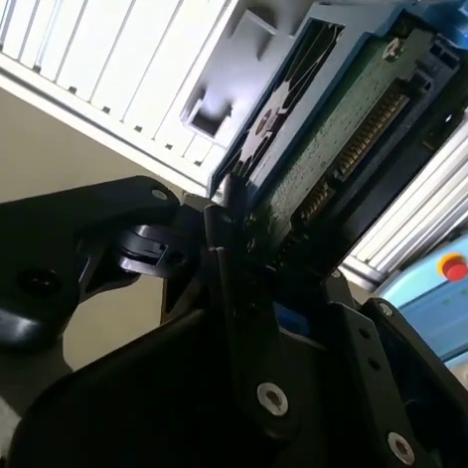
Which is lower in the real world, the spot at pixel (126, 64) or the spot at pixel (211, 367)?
the spot at pixel (126, 64)
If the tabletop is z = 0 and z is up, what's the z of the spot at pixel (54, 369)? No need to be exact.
42 cm
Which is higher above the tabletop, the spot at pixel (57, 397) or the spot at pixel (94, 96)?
the spot at pixel (57, 397)
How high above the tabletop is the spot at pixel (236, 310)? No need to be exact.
40 cm
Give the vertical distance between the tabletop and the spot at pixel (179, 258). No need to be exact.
37 cm
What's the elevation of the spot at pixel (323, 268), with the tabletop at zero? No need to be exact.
37 cm
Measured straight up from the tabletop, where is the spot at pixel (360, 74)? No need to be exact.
35 cm
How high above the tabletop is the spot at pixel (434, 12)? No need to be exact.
36 cm
